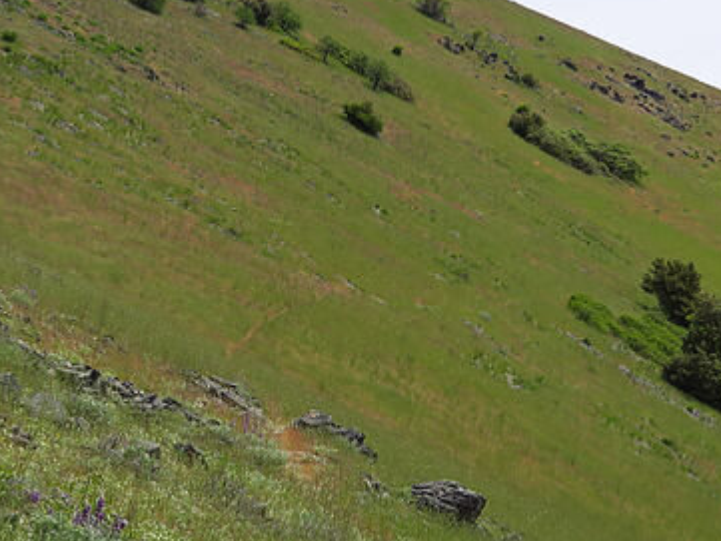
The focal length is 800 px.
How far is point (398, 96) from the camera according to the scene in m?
62.9

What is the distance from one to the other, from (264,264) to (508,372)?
953 centimetres

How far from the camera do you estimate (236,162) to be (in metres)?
38.2

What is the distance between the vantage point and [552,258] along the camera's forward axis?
1719 inches

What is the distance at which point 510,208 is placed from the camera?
161ft

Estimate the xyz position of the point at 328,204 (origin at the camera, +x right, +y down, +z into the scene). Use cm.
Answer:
(-132, -300, 3772)

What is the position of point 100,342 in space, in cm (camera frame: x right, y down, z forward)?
(-563, 162, 1819)

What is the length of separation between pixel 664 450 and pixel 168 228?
19.4 meters

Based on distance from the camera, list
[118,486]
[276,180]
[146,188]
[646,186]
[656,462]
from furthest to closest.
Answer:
[646,186] > [276,180] > [146,188] > [656,462] > [118,486]

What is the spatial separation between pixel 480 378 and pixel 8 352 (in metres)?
16.2

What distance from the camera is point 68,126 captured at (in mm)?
34667

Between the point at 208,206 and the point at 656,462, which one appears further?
the point at 208,206

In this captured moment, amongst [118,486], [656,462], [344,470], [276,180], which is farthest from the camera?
[276,180]

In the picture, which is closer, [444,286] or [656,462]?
[656,462]

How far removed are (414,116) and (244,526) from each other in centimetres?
5211

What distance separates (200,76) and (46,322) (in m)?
32.3

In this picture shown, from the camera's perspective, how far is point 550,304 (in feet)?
121

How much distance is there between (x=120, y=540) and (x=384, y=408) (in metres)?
15.1

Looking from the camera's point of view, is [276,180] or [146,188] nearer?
[146,188]

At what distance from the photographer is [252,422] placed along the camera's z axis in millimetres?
17219

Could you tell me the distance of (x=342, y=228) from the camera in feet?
117

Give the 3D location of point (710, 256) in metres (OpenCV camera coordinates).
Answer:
(25.92, -1.02, 57.16)

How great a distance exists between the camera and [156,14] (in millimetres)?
55867
